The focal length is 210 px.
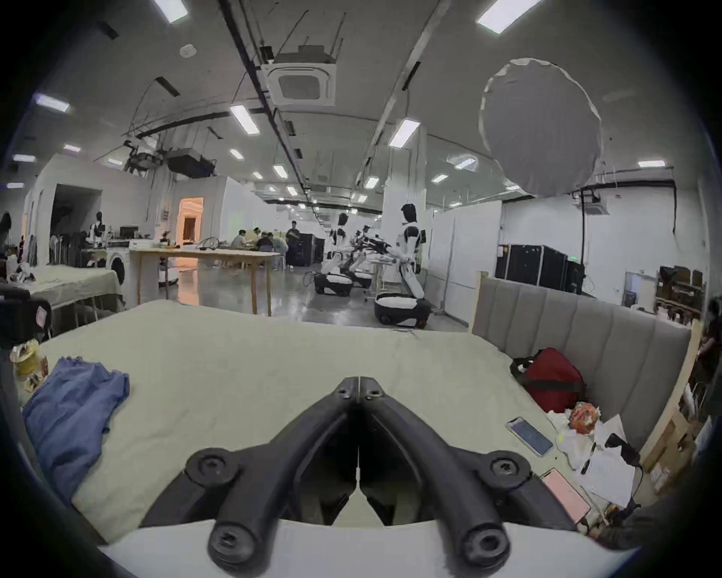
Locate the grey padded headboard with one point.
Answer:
(586, 332)

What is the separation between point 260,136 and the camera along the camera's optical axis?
5.751m

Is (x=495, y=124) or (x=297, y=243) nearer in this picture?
(x=495, y=124)

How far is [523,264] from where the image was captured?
11.095ft

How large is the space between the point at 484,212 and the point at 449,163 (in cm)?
561.9

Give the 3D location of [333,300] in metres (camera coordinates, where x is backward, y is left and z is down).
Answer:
(-3.668, 0.482, 0.200)

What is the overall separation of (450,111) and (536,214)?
14.518ft

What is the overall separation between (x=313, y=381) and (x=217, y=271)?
20.298ft

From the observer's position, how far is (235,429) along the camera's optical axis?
1.075ft

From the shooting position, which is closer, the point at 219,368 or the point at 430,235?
the point at 219,368

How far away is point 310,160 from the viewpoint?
7.680m

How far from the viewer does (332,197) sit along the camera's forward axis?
8.235 meters

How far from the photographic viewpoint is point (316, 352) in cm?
77.0

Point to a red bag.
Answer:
[552, 377]

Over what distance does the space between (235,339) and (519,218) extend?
883.5cm

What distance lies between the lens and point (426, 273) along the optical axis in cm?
413.2

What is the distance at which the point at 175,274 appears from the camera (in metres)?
3.055

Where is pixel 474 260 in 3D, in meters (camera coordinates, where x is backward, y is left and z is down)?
(-2.731, -1.604, -0.410)

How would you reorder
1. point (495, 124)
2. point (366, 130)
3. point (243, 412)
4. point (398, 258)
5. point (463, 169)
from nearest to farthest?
1. point (243, 412)
2. point (495, 124)
3. point (398, 258)
4. point (366, 130)
5. point (463, 169)
